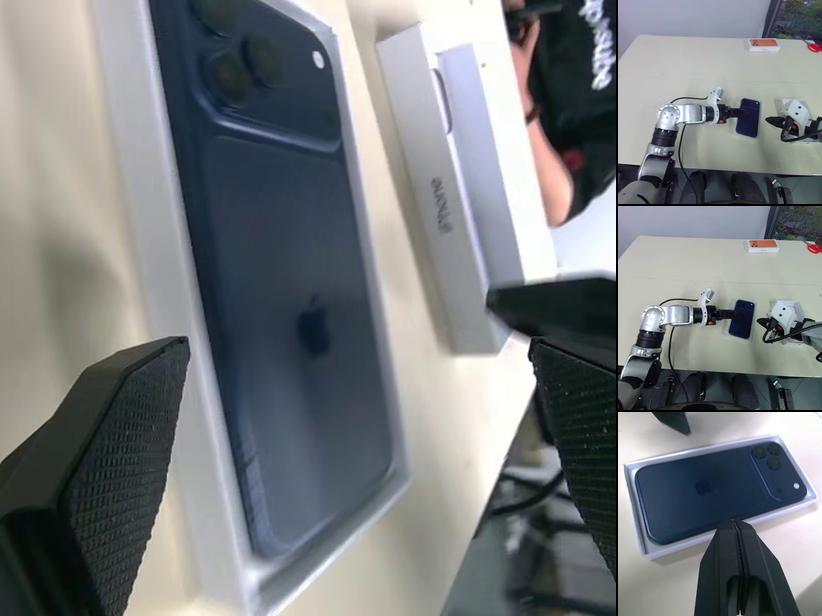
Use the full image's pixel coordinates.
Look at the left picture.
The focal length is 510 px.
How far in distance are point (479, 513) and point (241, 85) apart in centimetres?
28.4

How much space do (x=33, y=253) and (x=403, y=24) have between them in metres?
0.250

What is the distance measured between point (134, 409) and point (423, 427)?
0.653 ft

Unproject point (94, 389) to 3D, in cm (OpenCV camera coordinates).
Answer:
(-3.1, 1.2, 7.2)

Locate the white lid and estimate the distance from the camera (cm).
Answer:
[467, 232], 27.4 cm

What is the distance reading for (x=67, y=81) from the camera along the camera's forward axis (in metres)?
0.112

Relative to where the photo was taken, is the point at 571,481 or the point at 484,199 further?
the point at 484,199

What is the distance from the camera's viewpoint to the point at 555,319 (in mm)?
175

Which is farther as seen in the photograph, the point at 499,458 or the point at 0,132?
the point at 499,458

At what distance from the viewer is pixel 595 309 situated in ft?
0.577

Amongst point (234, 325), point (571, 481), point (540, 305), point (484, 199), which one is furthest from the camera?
point (484, 199)

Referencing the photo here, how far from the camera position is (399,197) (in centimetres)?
25.6

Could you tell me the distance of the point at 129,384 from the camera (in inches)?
2.91

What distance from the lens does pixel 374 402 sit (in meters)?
0.175

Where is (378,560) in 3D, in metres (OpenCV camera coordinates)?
(0.029, 0.103, 0.203)

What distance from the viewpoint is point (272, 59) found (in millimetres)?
147

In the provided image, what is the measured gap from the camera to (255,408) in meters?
0.124

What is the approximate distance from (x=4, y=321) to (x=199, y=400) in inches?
1.68
